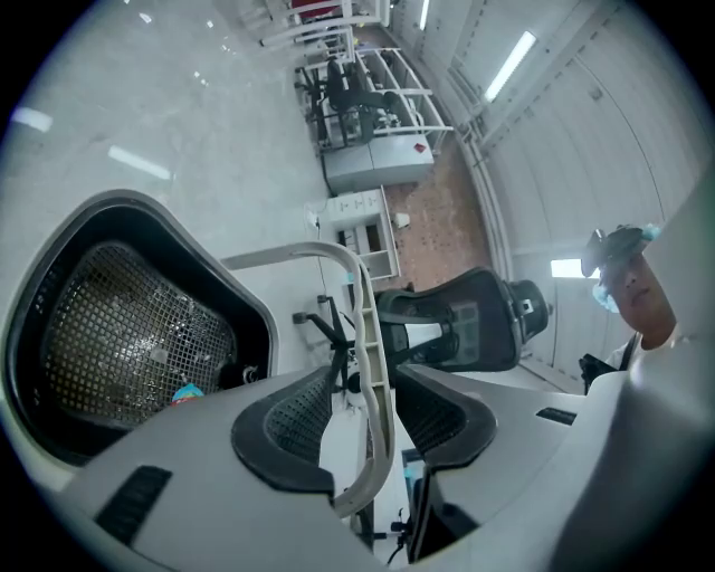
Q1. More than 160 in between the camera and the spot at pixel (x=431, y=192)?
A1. No.

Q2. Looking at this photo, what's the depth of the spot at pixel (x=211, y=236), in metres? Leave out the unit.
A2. 0.340

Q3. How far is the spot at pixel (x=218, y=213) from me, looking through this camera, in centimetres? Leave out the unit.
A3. 36.2

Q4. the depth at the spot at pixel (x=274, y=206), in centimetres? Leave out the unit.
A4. 68.5

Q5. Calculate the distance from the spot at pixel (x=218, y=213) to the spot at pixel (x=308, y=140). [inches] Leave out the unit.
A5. 66.6

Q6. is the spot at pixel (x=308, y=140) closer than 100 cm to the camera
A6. No.

